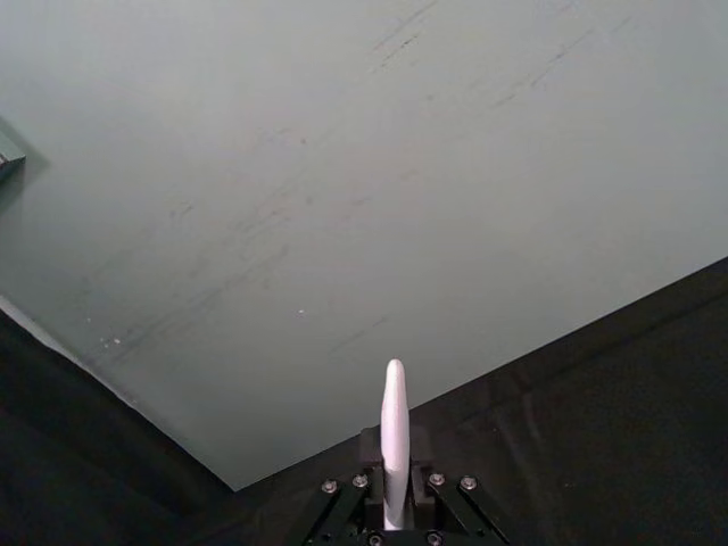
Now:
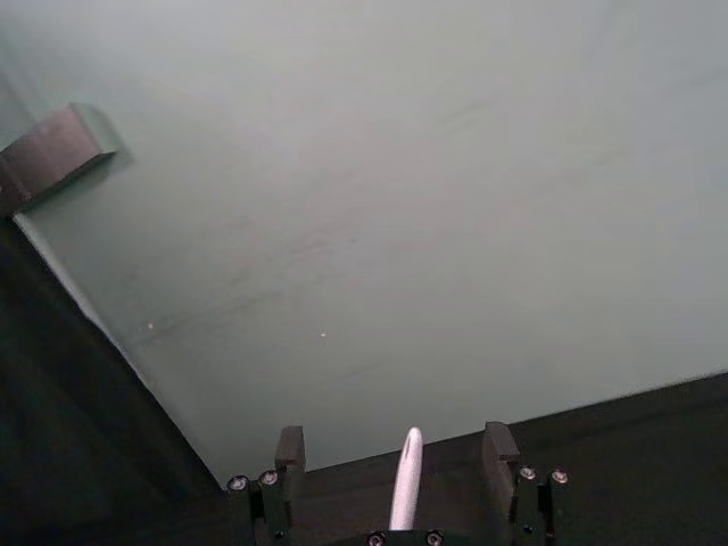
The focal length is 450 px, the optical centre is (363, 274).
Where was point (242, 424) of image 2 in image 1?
[241, 422]
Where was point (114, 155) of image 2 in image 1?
[24, 161]
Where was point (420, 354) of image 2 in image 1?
[408, 308]
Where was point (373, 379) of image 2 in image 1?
[365, 345]
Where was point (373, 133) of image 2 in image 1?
[304, 75]
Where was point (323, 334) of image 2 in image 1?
[302, 310]
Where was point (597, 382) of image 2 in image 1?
[598, 298]
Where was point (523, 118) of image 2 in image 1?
[466, 22]
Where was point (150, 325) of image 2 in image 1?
[117, 340]
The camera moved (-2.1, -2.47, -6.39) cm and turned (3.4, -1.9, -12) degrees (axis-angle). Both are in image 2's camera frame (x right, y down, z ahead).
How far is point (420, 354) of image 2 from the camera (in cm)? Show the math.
Match in image 1: (408, 308)
Lens distortion: small
Corrected for the turn = (408, 308) rotated by (-3.4, 1.9, 12) degrees = (412, 345)
Shift in y = 345 − 354 = -9 px, too small to triangulate
Depth by eye ≈ 78.9 cm
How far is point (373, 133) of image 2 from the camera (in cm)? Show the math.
Match in image 1: (304, 75)
Lens distortion: small
Corrected for the turn = (304, 75) rotated by (-3.4, 1.9, 12) degrees = (359, 100)
Shift in y = 100 − 133 = -33 px
Pixels from centre = 100 − 274 = -174 px
Depth = (focal length × move down − pixels from centre × move ahead) ÷ shift = (450 × (-2.47) − (-174) × (-6.39)) ÷ (-33) = (-1111.5 − 1111.86) ÷ (-33) = -2223.36 ÷ (-33) = 67.4 cm
